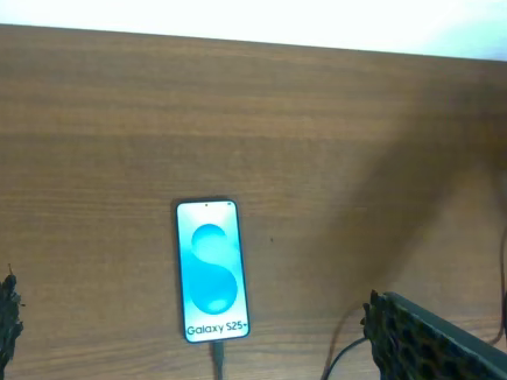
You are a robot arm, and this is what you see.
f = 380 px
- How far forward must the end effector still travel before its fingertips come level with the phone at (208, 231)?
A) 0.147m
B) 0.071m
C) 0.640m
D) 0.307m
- D
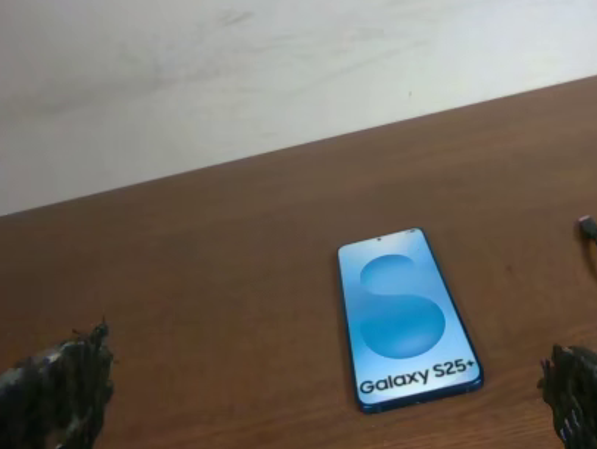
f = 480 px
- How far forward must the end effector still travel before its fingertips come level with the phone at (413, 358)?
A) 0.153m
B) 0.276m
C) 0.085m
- A
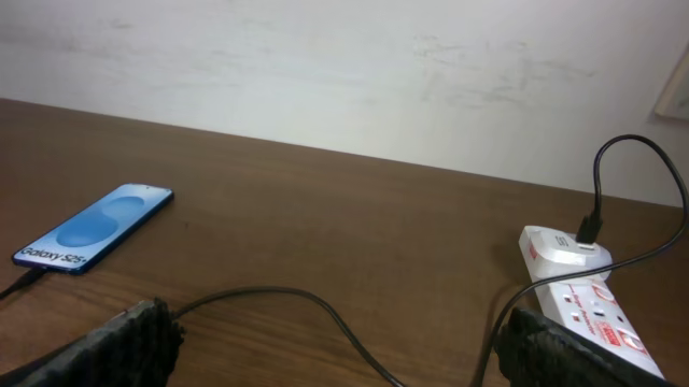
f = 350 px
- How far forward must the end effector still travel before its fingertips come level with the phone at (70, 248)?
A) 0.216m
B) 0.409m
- A
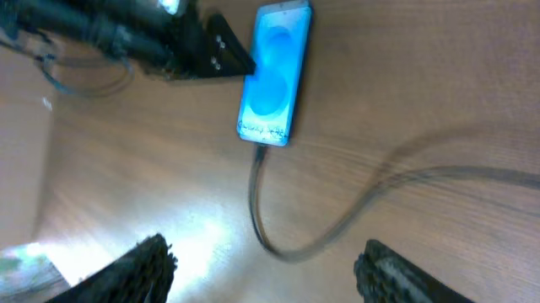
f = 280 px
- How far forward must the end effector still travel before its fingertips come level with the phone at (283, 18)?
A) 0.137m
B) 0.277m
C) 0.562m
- B
